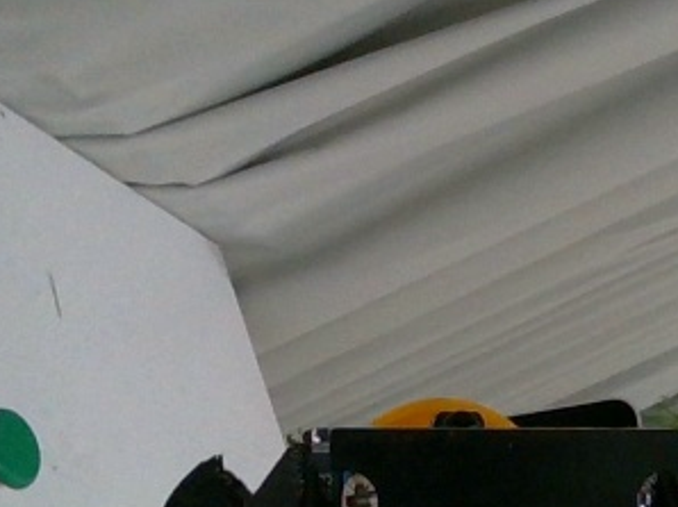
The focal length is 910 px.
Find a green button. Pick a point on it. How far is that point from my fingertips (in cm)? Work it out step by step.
Where the fingertips would meet: at (472, 446), depth ~ 10.2 cm
Green button: at (10, 453), depth ~ 40.6 cm
Ahead = object depth - fingertip depth = 40.6 - 10.2 = 30.4 cm
Right of the fingertips ~ -18.1 cm
Down from the fingertips ~ 6.8 cm
Distance = sqrt(ahead**2 + right**2 + down**2) = sqrt(30.4**2 + (-18.1)**2 + 6.8**2) = 36.0 cm
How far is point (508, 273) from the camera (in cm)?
126.4
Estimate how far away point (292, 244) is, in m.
1.009
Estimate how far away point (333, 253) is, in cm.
106.8
